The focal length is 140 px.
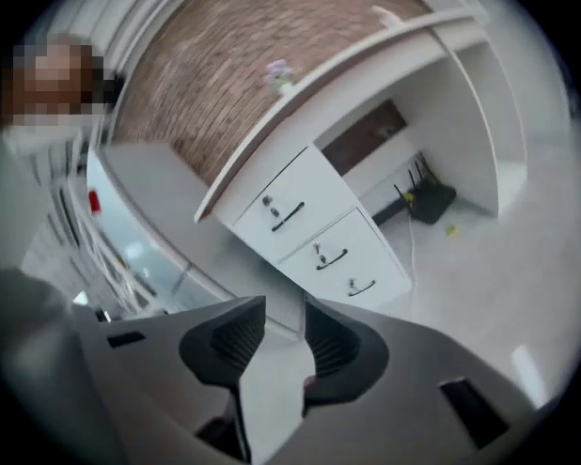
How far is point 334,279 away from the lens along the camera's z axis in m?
0.467

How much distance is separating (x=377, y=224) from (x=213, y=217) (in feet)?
3.363

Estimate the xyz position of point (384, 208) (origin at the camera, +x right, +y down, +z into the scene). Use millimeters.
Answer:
(586, -150, 795)

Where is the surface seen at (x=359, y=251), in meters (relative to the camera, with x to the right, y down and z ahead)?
(0.206, 0.057, 0.400)

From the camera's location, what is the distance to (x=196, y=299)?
55.3cm

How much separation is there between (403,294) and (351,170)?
2.038ft

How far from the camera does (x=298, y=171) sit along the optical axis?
1.009ft

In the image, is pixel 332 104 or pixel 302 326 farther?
pixel 302 326

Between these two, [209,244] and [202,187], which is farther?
[202,187]

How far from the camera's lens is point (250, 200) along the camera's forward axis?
1.172ft

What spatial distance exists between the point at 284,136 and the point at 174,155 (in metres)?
0.971

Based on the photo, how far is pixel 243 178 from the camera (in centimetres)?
32.8

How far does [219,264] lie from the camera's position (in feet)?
2.043

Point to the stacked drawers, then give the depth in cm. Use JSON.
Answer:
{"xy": [311, 237], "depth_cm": 38.9}

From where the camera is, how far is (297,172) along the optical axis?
309 mm

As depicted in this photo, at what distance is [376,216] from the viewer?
0.831m

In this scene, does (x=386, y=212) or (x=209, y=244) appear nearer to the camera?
(x=209, y=244)

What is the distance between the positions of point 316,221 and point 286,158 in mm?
171
